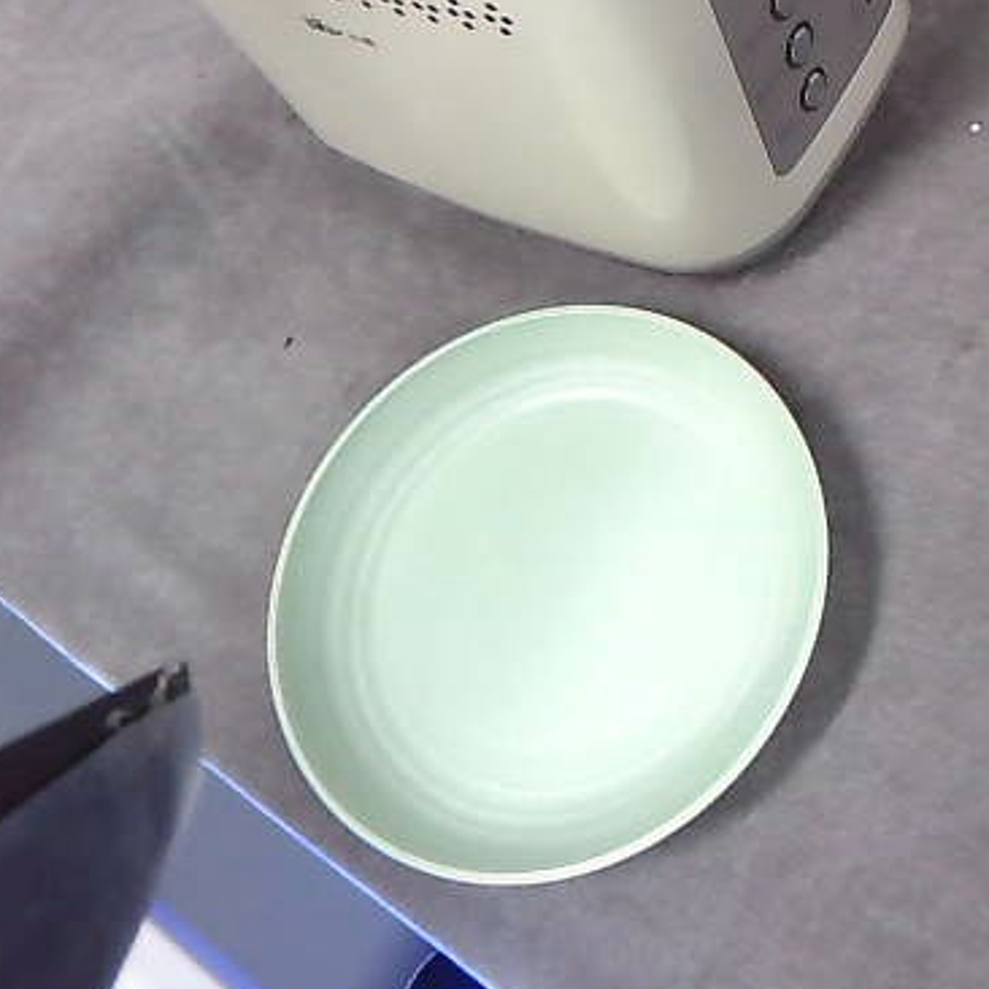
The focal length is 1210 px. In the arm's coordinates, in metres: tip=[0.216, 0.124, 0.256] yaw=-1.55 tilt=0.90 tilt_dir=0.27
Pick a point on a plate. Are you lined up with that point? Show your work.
Plate: at (558, 555)
Going straight down, the gripper lands at: (884, 958)
Offset right in the picture: about -0.099 m
Offset up in the picture: about 0.132 m
Picture right, in the arm's axes = (cos(yaw), sin(yaw)) = (cos(-1.55), sin(-1.55)) = (0.021, -1.000)
Picture up, in the arm's axes = (-sin(yaw), cos(yaw)) = (1.000, 0.021)
Move = offset right * picture right + offset up * picture up = -0.099 * (0.021, -1.000) + 0.132 * (1.000, 0.021) = (0.130, 0.102) m
Target = tip + move = (0.216, 0.124) + (0.130, 0.102) = (0.346, 0.226) m
Length of the move = sqrt(0.130^2 + 0.102^2) = 0.165 m
Lined up (within 0.02 m)? 0.165 >= 0.02, so no
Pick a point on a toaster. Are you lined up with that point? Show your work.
Toaster: at (617, 33)
Going straight down, the gripper lands at: (884, 958)
Offset right in the picture: about -0.034 m
Offset up in the picture: about 0.215 m
Picture right, in the arm's axes = (cos(yaw), sin(yaw)) = (cos(-1.55), sin(-1.55)) = (0.021, -1.000)
Picture up, in the arm's axes = (-sin(yaw), cos(yaw)) = (1.000, 0.021)
Move = offset right * picture right + offset up * picture up = -0.034 * (0.021, -1.000) + 0.215 * (1.000, 0.021) = (0.214, 0.039) m
Target = tip + move = (0.216, 0.124) + (0.214, 0.039) = (0.430, 0.163) m
Length of the move = sqrt(0.214^2 + 0.039^2) = 0.218 m
Lined up (within 0.02 m)? 0.218 >= 0.02, so no
